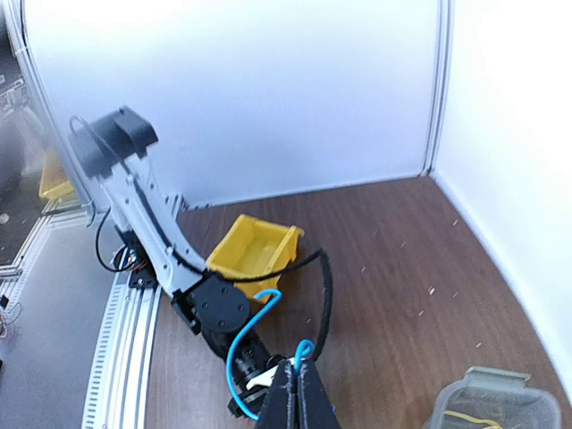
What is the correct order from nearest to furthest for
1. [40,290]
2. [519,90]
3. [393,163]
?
1. [519,90]
2. [40,290]
3. [393,163]

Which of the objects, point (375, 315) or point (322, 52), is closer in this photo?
point (375, 315)

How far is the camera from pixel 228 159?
2.512ft

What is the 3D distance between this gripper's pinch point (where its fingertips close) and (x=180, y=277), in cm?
29.0

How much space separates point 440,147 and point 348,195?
309 mm

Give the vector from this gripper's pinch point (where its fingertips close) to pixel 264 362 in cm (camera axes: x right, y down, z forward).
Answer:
(-3.2, 12.5, 24.2)

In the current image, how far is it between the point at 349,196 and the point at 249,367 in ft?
1.70

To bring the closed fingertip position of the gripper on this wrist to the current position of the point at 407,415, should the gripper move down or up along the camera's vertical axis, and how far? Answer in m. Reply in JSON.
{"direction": "down", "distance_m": 0.244}

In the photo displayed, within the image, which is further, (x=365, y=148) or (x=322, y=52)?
(x=365, y=148)

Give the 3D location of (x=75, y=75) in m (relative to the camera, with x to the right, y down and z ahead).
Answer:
(-0.514, -0.328, 0.547)

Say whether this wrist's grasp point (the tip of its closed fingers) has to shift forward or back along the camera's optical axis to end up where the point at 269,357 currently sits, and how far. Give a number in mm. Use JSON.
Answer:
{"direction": "forward", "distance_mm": 253}

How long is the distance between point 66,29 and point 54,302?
2.095ft

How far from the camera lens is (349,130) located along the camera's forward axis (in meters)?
0.75

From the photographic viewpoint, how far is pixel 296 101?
0.69 m

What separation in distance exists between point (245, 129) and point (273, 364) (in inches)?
21.70

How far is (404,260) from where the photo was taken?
0.58m

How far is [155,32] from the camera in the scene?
532 mm

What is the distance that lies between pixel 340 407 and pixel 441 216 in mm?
489

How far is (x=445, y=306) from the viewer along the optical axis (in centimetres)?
48.7

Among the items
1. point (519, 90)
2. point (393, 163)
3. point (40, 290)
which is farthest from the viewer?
point (393, 163)

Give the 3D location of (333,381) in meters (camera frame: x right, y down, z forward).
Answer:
(0.067, 0.260, 0.415)

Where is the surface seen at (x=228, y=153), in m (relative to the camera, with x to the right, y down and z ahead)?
(-0.158, -0.151, 0.752)

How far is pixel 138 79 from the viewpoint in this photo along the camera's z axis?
0.59m

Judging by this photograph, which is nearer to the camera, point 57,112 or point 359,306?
point 359,306

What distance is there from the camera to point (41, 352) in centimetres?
44.6

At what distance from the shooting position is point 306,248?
24.81 inches

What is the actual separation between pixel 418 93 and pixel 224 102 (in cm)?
49.1
